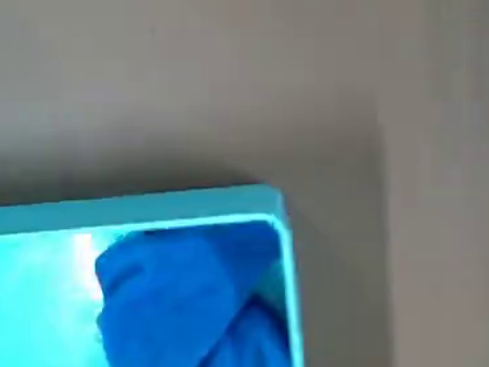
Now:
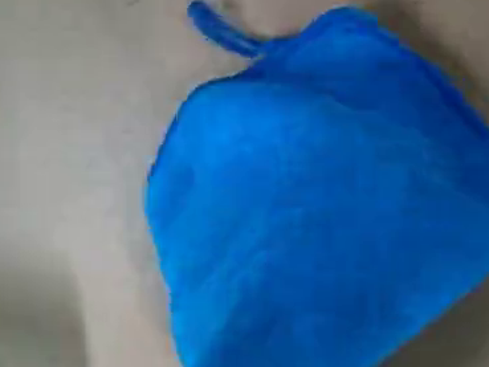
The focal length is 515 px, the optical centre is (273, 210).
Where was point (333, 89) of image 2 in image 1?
out of view
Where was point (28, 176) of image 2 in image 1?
[335, 33]
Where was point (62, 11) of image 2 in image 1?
out of view
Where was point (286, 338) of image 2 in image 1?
out of view
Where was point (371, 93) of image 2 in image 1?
out of view
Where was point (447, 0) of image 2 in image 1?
out of view
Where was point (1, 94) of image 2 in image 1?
out of view
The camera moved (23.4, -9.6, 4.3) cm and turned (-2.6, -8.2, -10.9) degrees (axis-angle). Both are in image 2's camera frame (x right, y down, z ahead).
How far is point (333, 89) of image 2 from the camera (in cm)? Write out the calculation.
In image 1: out of view, so can't triangulate
Estimated depth: about 17.7 cm
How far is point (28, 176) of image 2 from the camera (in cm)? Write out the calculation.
In image 1: (335, 33)
Lens distortion: small
Without the rotation = (335, 33) rotated by (2.6, 8.2, 10.9) degrees = (450, 23)
Parallax in x = 450 - 28 = 422 px
Pixels from centre = 450 - 273 = 177 px
Depth = (focal length * move right - pixels from centre * move ahead) / parallax = (515 * 23.4 - 177 * 4.3) / 422 = (12051 - 761.1) / 422 = 11289.9 / 422 = 26.8 cm
